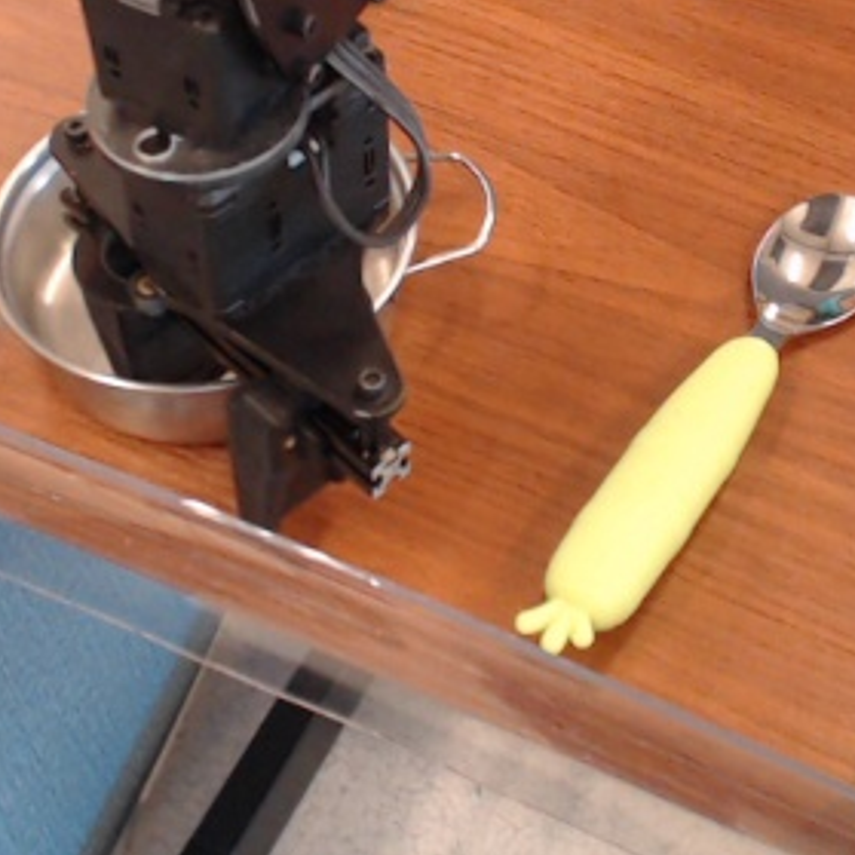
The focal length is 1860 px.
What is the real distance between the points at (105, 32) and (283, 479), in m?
0.104
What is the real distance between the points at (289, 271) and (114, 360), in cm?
6.6
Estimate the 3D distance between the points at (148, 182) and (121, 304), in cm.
7.2
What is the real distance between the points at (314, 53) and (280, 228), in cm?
4.5
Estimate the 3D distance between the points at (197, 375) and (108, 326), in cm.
3.5
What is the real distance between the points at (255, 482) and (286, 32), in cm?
11.2
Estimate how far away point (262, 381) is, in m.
0.373
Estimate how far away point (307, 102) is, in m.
0.341
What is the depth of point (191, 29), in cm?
30.6
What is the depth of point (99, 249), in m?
0.389
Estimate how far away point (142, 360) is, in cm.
40.8
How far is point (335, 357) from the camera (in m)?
0.356
